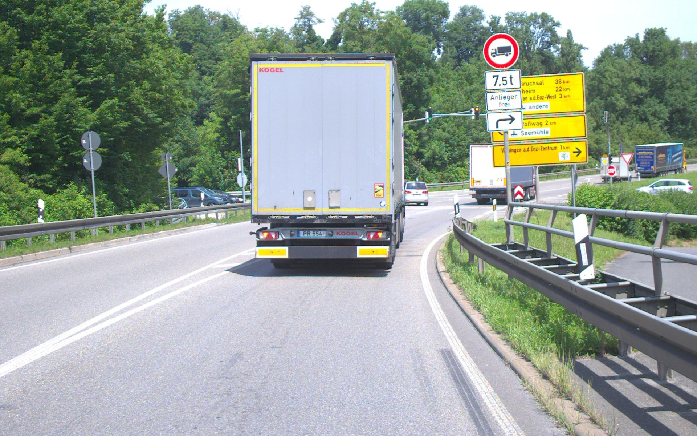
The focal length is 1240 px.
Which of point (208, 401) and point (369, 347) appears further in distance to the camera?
point (369, 347)

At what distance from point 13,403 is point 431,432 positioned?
307 centimetres

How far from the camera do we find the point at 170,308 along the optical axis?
1641 centimetres

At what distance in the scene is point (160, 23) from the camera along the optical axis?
163 feet

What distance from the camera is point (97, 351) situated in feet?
39.0

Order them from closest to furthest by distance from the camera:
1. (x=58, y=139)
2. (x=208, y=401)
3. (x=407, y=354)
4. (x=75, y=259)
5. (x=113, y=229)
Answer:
1. (x=208, y=401)
2. (x=407, y=354)
3. (x=75, y=259)
4. (x=113, y=229)
5. (x=58, y=139)

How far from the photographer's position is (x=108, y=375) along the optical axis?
408 inches

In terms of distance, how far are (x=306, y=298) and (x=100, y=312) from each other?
323 cm

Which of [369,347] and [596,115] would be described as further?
[596,115]

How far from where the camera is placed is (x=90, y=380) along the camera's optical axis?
10009mm

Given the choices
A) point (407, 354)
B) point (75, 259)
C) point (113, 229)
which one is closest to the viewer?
point (407, 354)

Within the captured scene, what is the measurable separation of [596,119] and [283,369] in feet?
98.1

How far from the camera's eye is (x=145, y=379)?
33.3 feet

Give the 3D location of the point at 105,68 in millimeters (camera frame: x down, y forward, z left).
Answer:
(-5055, 43528, 8436)

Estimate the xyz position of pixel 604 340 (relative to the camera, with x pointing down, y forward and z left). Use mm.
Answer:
(1070, 10596, -2197)

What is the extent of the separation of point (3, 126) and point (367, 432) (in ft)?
109

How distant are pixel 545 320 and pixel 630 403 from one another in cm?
373

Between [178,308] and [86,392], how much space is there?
273 inches

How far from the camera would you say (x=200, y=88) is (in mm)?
52277

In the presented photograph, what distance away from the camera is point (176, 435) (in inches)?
310

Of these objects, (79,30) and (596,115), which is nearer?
(596,115)

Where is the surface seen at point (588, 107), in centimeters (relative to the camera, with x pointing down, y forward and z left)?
(-330, 3911, -762)

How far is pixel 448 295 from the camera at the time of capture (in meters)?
18.4
